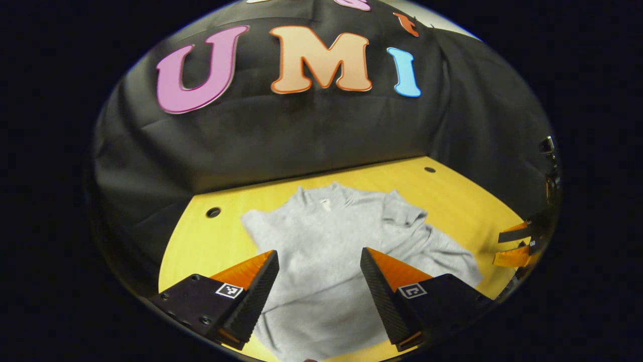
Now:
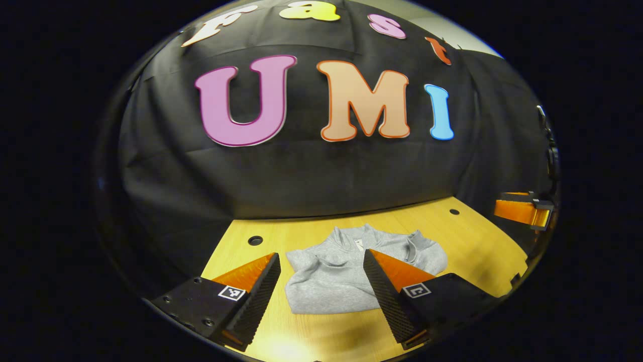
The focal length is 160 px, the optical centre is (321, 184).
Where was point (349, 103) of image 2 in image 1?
[302, 58]
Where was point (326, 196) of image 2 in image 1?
[284, 156]
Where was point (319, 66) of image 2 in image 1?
[273, 31]
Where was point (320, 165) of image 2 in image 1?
[274, 121]
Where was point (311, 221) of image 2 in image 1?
[272, 187]
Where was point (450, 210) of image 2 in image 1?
[425, 168]
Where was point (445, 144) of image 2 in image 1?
[412, 101]
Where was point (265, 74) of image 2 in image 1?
[218, 43]
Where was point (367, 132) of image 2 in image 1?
[324, 85]
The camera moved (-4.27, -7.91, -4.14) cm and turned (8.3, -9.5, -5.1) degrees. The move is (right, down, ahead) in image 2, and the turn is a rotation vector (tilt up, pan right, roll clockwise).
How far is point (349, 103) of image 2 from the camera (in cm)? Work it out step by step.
Same point in image 1: (302, 58)
Lens distortion: too large to triangulate
Depth ≈ 39.8 cm
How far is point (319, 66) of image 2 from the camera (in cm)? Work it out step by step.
Same point in image 1: (273, 31)
Lens distortion: too large to triangulate
Depth ≈ 33.3 cm
